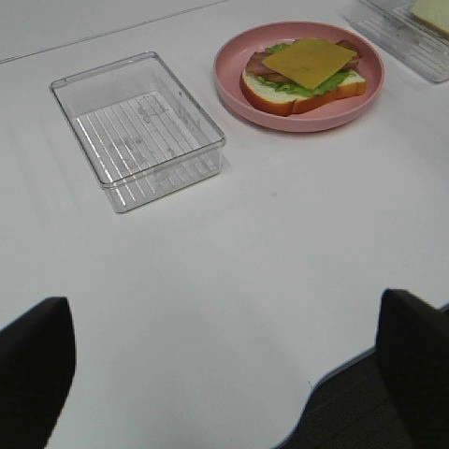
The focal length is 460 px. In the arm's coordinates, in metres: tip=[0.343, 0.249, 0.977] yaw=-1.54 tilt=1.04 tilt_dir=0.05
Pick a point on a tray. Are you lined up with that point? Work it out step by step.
Tray: at (151, 142)
Spot straight below the gripper: below the image
Offset right in the image ≈ -0.083 m
Offset up in the image ≈ 0.338 m
Image right, in the arm's axes = (cos(yaw), sin(yaw)) = (cos(-1.54), sin(-1.54)) = (0.031, -1.000)
Image up, in the arm's axes = (-sin(yaw), cos(yaw)) = (1.000, 0.031)
Move = offset right × image right + offset up × image up = -0.083 × (0.031, -1.000) + 0.338 × (1.000, 0.031) = (0.335, 0.093) m
Goal = tip + move = (0.343, 0.249) + (0.335, 0.093) = (0.678, 0.342) m
Length of the move = √(0.335² + 0.093²) = 0.348 m
Lined up (within 0.02 m)? 0.348 ≥ 0.02, so no
